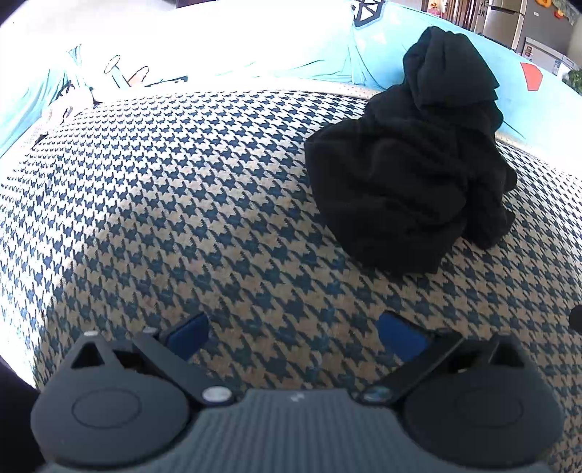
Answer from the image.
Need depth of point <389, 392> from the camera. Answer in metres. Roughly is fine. about 0.06 m
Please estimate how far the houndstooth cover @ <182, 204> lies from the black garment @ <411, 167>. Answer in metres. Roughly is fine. about 0.22 m
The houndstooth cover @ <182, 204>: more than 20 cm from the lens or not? yes
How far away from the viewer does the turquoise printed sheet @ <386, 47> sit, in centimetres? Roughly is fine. about 33 cm
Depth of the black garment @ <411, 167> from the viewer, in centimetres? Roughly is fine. about 20 cm
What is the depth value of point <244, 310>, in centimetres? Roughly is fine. about 19 cm
